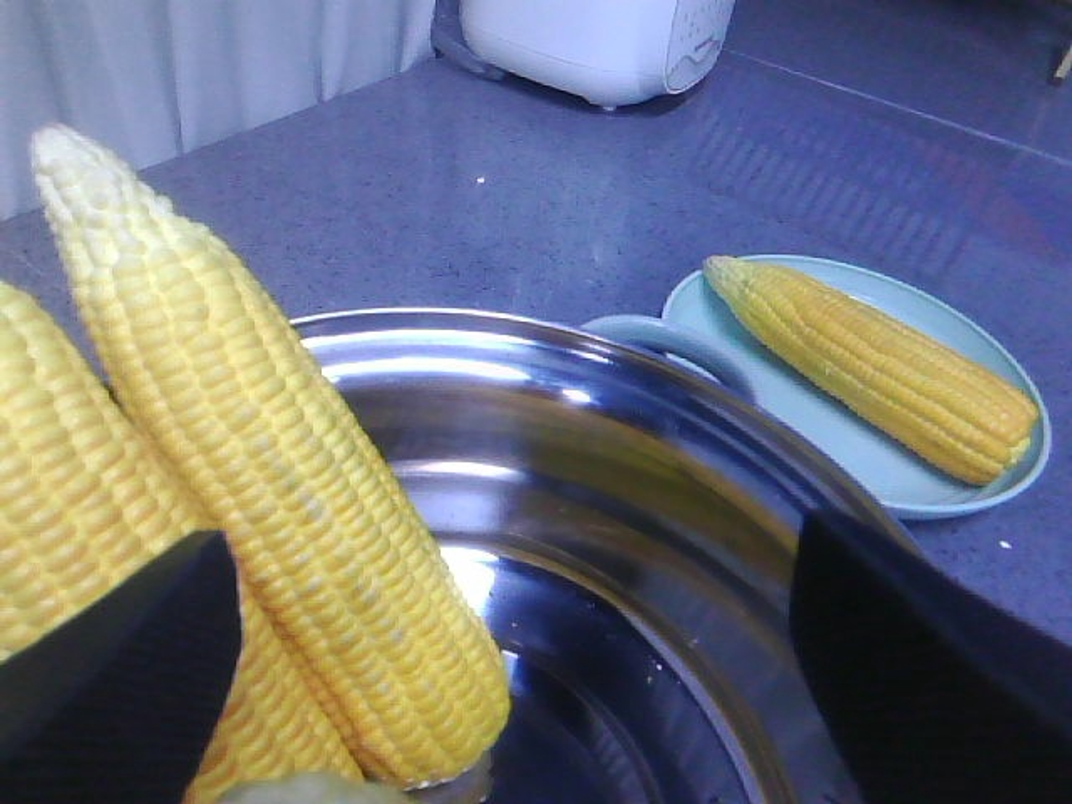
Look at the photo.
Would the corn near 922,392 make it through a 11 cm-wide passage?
yes
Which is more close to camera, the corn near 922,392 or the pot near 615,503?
the pot
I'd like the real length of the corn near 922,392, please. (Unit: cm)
roughly 18.6 cm
